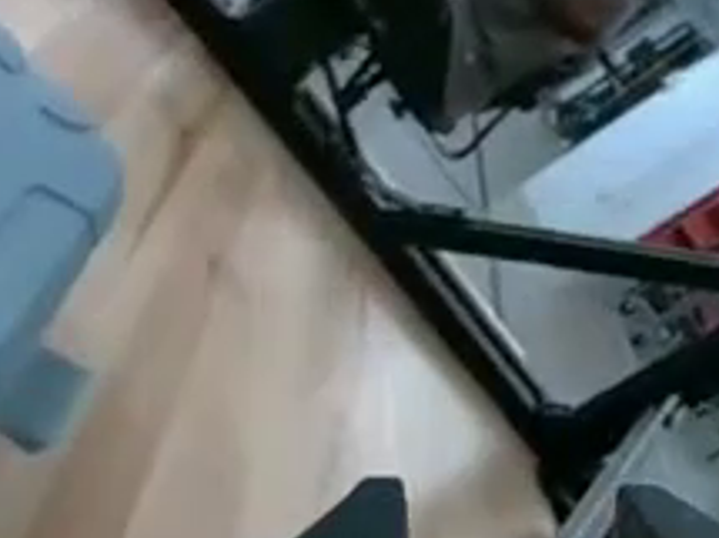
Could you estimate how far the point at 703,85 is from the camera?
Roughly 160.4 in
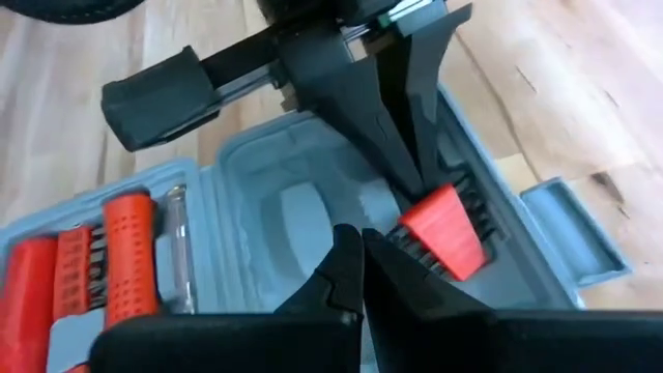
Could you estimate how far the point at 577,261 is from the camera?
Roughly 5.4 in
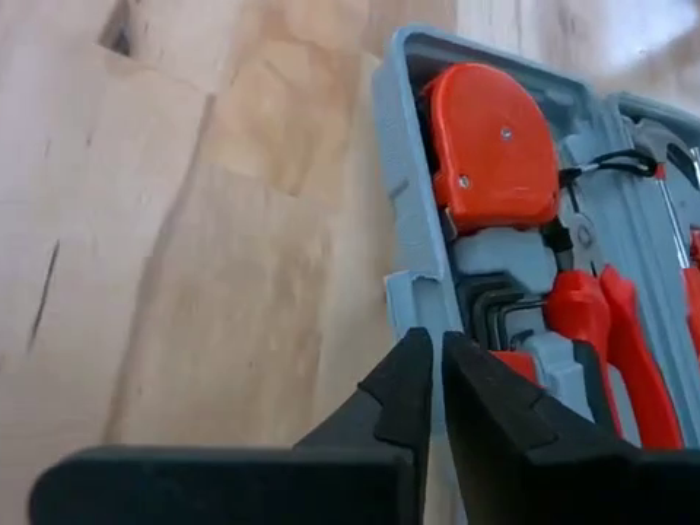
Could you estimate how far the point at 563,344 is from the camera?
Roughly 5.4 in
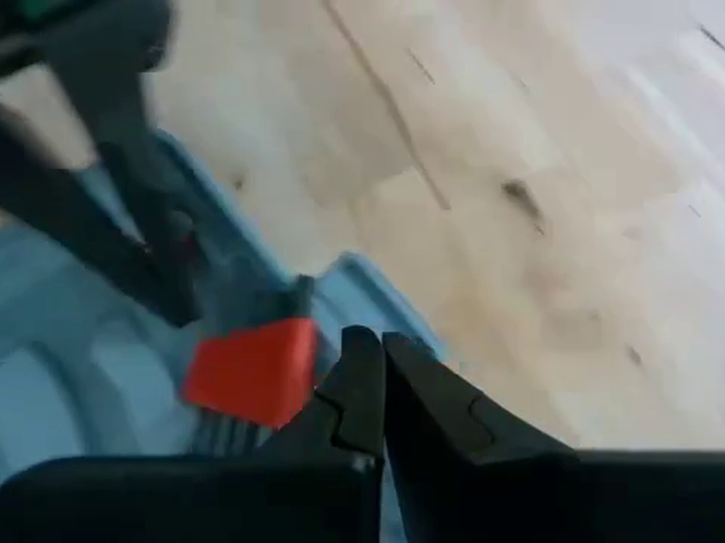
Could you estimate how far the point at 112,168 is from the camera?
Roughly 4.4 in
